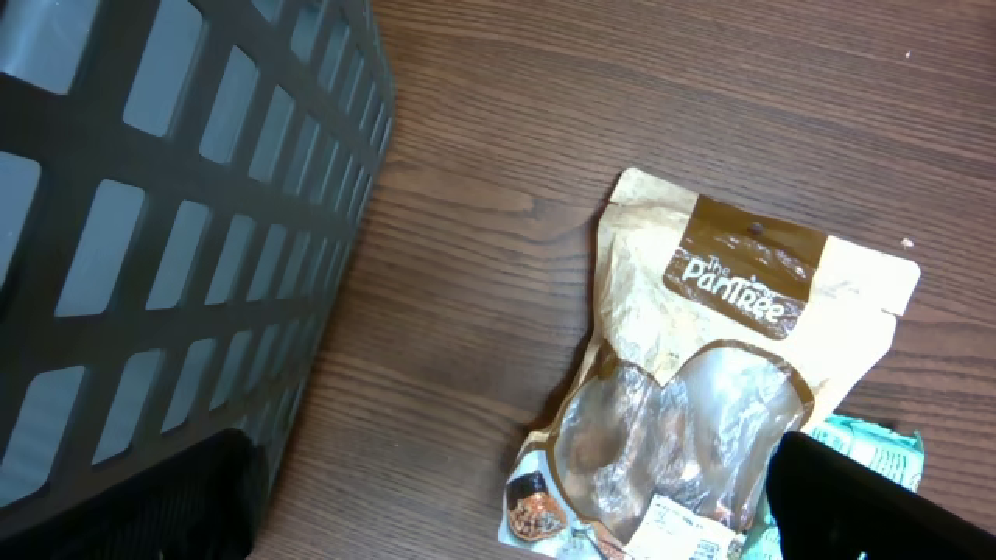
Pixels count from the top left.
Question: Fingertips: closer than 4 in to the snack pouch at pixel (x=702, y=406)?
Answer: no

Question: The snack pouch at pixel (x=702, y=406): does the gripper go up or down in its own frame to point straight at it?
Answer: down

